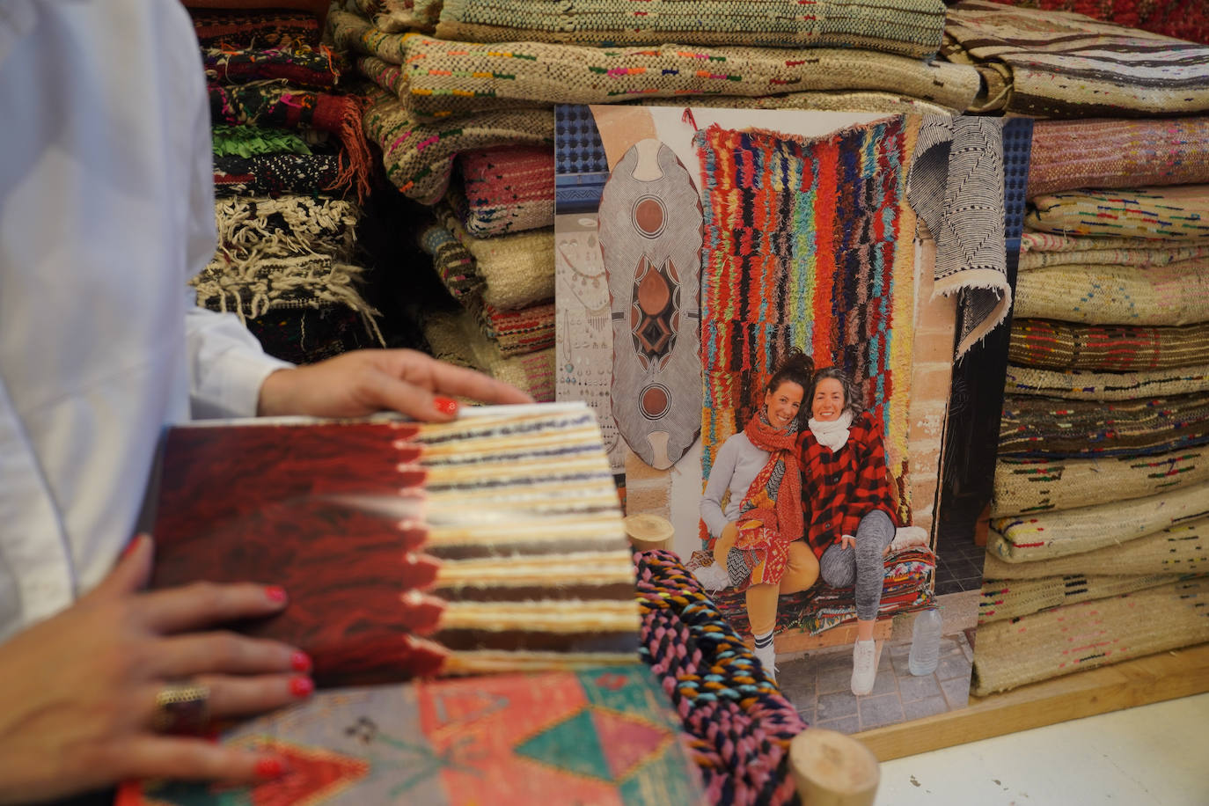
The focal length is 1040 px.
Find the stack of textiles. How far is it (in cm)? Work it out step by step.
Position in the image: (285, 185)
Edges: (261, 11), (307, 362)
Size in the image = √((307 - 261)² + (362 - 11)²) = 354 px
True size ≈ 32.6 cm
Depth = focal length × true size / size in the image = 1040 × 32.6 / 354 = 95.8 cm
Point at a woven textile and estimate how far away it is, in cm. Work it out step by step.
Position in the image: (633, 70)
Edges: (339, 41), (977, 80)
Size in the image = √((977 - 339)² + (80 - 41)²) = 639 px
True size ≈ 55.7 cm
Depth = focal length × true size / size in the image = 1040 × 55.7 / 639 = 90.7 cm
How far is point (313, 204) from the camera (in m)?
0.960
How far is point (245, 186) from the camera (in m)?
0.946
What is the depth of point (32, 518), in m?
0.502
